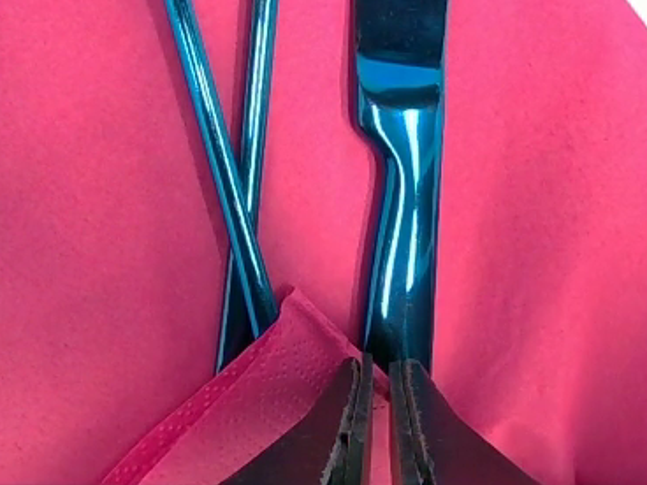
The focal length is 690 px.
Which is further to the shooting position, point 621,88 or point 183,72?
point 621,88

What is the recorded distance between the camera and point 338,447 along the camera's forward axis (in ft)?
0.314

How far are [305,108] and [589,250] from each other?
0.076 m

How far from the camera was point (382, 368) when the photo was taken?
0.150 m

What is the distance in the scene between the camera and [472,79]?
147 millimetres

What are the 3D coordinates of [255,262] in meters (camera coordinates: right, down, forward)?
(-0.013, 0.004, 0.136)

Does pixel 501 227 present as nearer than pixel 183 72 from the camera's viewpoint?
No

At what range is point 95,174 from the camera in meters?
0.129

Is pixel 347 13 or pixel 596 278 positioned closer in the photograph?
pixel 347 13

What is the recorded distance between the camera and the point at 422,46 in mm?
137

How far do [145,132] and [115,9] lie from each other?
2.1 cm

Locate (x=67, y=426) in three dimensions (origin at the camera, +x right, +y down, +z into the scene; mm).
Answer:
(-49, 36, 136)

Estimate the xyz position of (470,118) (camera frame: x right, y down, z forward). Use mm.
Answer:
(32, -27, 149)

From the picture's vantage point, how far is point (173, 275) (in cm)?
13.7

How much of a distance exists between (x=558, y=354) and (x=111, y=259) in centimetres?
10.5

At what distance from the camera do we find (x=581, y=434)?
0.169 m

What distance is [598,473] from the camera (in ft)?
0.553

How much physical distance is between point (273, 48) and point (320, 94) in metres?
0.013

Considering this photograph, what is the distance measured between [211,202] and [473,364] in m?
0.072

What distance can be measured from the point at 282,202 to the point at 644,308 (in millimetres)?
95

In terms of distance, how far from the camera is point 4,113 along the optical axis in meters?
0.122
